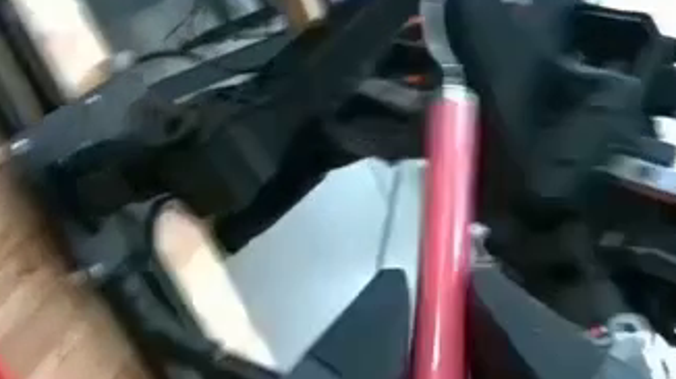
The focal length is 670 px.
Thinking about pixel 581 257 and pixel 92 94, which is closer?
pixel 581 257

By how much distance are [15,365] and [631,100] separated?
412mm

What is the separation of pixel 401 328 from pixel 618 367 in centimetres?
2.6

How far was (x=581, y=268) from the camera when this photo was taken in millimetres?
262

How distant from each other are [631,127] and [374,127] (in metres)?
0.115

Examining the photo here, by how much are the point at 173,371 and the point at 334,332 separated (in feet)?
1.767

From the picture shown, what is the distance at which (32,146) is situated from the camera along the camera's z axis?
499 mm

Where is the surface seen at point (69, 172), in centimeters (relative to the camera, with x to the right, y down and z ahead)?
(-19.8, -1.2, 51.0)

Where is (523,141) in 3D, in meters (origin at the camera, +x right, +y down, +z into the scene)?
(0.062, -0.016, 0.221)

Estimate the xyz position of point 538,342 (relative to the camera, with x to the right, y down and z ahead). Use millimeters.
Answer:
(23, 18, 76)

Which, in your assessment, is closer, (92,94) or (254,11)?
(92,94)

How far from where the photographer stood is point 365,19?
503 millimetres

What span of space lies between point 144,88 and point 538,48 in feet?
1.592

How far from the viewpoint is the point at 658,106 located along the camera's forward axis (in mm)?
266

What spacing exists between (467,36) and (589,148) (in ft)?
0.194

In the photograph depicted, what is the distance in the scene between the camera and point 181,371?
0.587 meters

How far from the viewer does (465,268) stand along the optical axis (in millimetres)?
99

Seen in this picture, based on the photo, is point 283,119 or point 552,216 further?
point 283,119

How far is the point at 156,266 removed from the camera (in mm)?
588

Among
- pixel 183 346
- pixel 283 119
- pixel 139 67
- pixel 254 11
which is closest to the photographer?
pixel 283 119

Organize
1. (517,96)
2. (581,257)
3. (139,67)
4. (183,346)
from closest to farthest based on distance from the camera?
1. (517,96)
2. (581,257)
3. (183,346)
4. (139,67)

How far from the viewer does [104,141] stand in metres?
0.530

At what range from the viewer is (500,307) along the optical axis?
3.46 inches
